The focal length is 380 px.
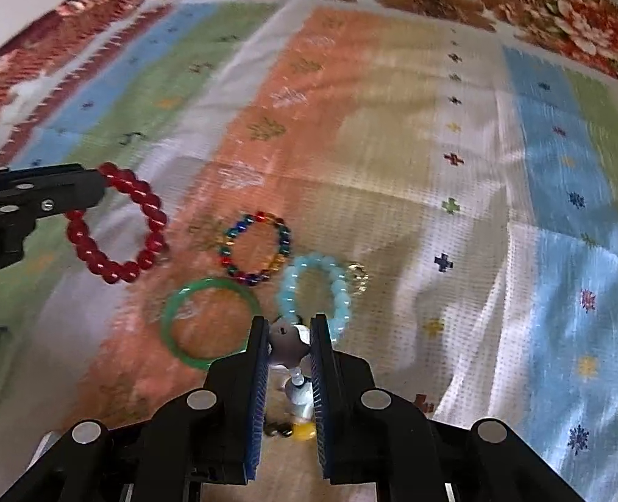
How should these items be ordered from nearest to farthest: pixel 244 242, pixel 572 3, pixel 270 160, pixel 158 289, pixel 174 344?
pixel 174 344 → pixel 158 289 → pixel 244 242 → pixel 270 160 → pixel 572 3

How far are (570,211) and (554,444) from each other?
0.219 meters

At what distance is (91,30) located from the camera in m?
0.576

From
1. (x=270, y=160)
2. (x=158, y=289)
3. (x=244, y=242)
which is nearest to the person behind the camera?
(x=158, y=289)

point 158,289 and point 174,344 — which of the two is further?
point 158,289

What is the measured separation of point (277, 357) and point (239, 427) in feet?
0.150

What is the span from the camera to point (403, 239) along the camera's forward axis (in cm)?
29.2

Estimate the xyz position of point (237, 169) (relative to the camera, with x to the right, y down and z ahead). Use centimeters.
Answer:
(-6.7, -7.7, 34.3)

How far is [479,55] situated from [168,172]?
0.466m

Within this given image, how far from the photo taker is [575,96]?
421 mm

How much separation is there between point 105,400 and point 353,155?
0.299 metres

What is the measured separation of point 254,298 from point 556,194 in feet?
1.002

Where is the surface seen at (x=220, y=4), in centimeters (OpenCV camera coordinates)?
(-16.1, -46.1, 57.8)

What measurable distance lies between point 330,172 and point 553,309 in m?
0.228

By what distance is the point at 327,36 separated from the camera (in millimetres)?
480

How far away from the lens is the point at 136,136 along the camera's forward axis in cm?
37.2

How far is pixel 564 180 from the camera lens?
1.063 feet

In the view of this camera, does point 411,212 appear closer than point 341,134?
Yes

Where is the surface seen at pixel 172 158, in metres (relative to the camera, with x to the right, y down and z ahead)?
(-0.138, -0.093, 0.352)

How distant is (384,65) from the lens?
437mm

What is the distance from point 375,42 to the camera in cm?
47.0

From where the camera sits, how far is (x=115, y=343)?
246mm

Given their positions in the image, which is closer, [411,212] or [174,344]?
[174,344]
